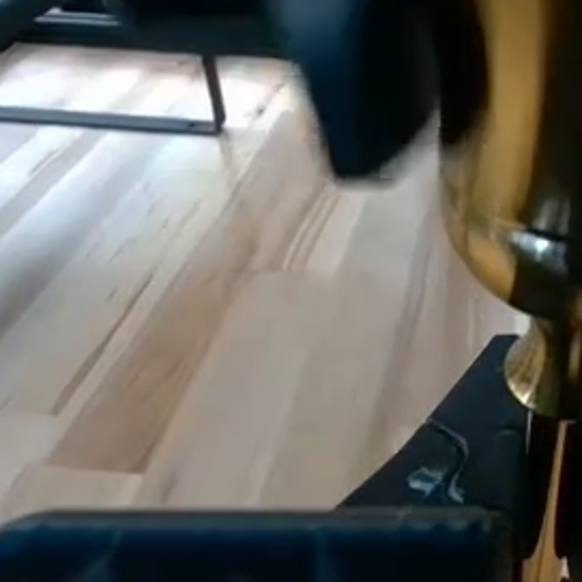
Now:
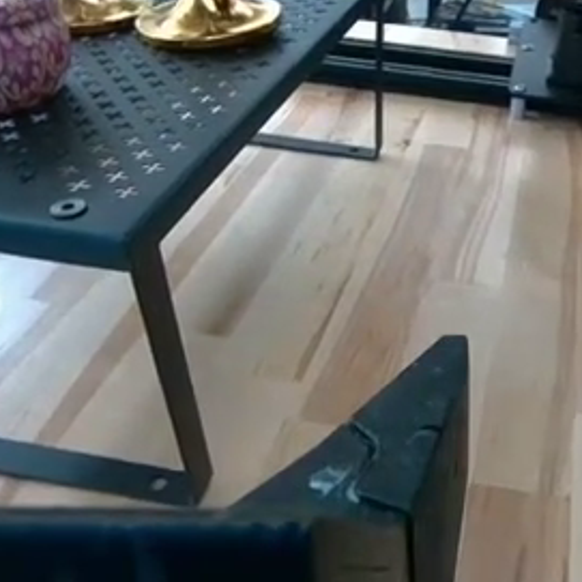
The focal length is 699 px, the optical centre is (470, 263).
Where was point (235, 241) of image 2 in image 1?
[22, 242]
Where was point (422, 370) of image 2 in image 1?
on the gripper
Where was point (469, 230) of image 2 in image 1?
[311, 210]
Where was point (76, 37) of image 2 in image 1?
out of view
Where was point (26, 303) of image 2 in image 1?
out of view
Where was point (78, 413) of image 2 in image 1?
out of view
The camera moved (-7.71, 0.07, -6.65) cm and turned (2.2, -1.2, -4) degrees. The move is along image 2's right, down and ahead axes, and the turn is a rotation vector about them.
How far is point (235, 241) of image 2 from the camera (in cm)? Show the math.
In image 1: (22, 242)
Lens distortion: too large to triangulate
Depth by eye ≈ 42.4 cm
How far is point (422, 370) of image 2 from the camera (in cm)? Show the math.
In image 1: it moves with the camera, so can't triangulate
Depth by eye ≈ 9.3 cm
